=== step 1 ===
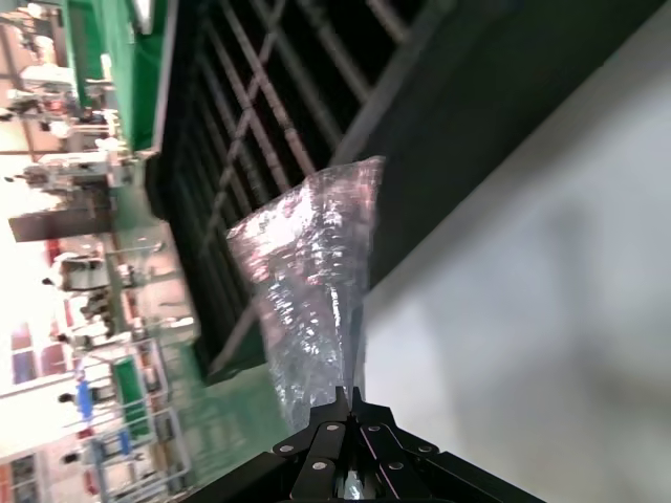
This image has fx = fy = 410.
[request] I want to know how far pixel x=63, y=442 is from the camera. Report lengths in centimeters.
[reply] Pixel x=63, y=442 has a depth from the camera of 562.9 centimetres.
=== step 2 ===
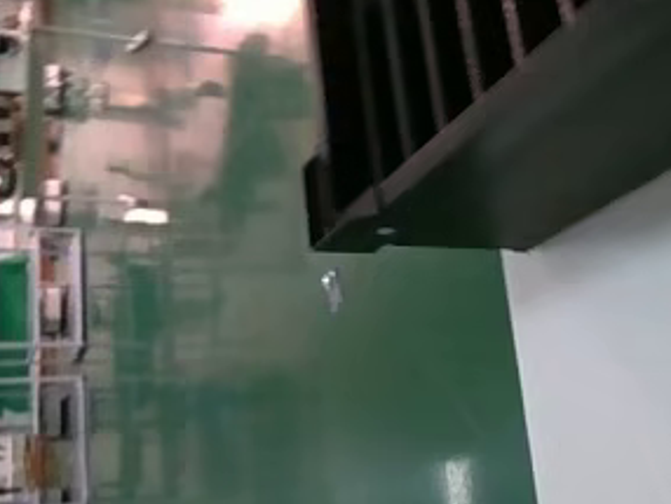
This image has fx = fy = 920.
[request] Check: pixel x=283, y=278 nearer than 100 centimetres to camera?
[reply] no
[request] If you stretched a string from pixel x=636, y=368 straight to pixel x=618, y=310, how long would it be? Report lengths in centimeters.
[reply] The estimated distance from pixel x=618, y=310 to pixel x=636, y=368 is 3.8 centimetres.
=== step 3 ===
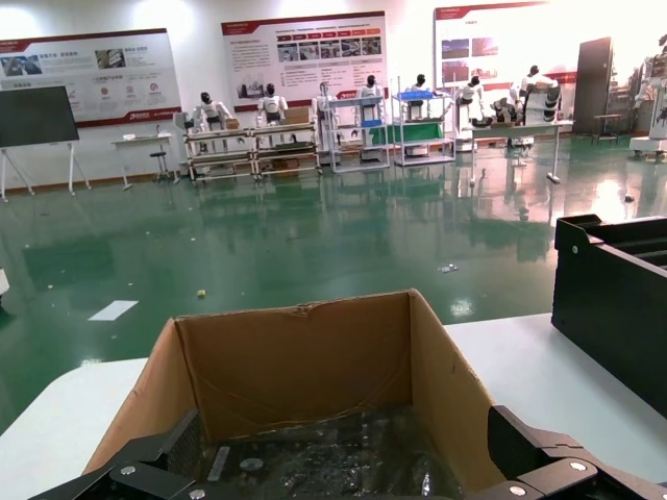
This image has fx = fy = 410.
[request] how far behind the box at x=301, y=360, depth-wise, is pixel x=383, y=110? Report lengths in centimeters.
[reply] Behind the box at x=301, y=360, at a greater camera distance, sits pixel x=383, y=110, by 602.7 centimetres.
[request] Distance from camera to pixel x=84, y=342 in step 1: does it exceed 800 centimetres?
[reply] no
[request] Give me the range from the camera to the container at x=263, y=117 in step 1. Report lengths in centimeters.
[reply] The distance between the lens and the container at x=263, y=117 in step 1 is 35.4 centimetres.
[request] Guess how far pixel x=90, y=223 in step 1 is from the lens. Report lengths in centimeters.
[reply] Pixel x=90, y=223 in step 1 is at a depth of 614.6 centimetres.
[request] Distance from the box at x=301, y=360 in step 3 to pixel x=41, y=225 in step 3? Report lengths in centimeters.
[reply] Pixel x=41, y=225 in step 3 and the box at x=301, y=360 in step 3 are 572.9 centimetres apart.
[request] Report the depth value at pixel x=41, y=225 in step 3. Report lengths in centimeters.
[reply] Relative to the camera, pixel x=41, y=225 in step 3 sits at a depth of 493.2 centimetres.
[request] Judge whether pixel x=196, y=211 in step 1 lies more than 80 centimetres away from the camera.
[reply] no
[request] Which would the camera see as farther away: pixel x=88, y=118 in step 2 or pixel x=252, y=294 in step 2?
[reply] Depth comparison of pixel x=88, y=118 in step 2 and pixel x=252, y=294 in step 2: the farther is pixel x=88, y=118 in step 2.
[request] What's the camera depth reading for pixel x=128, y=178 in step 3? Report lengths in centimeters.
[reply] The z-distance from the camera to pixel x=128, y=178 in step 3 is 658.5 centimetres.
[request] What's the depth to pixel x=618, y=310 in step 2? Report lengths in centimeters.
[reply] The distance from the camera to pixel x=618, y=310 in step 2 is 55.5 centimetres.
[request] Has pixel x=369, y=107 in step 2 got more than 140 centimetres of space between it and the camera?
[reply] no
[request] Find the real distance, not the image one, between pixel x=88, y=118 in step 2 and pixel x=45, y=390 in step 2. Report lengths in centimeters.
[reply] The vector from pixel x=88, y=118 in step 2 to pixel x=45, y=390 in step 2 has a length of 193.6 centimetres.
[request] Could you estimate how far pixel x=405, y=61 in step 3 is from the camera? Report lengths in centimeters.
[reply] Along the camera's viewing axis, pixel x=405, y=61 in step 3 is 668.9 centimetres out.
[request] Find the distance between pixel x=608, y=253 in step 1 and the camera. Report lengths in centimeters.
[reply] The camera sees pixel x=608, y=253 in step 1 at a depth of 26.1 centimetres.
